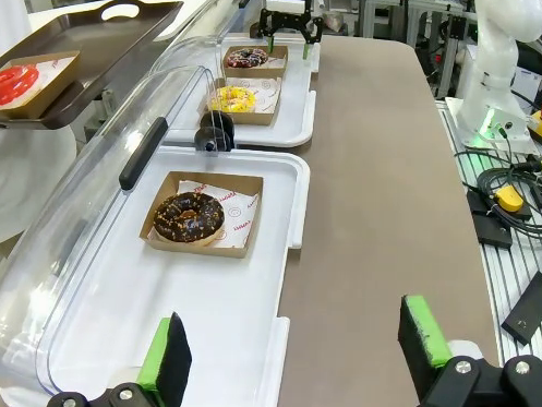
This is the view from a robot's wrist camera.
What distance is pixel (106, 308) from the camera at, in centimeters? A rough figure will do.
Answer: 44 centimeters
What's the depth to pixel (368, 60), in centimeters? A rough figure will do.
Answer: 90 centimeters
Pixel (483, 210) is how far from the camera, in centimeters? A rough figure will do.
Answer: 73 centimeters
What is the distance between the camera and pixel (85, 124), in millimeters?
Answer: 1706 millimeters
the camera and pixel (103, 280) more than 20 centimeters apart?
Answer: yes
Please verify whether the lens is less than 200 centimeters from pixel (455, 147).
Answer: yes
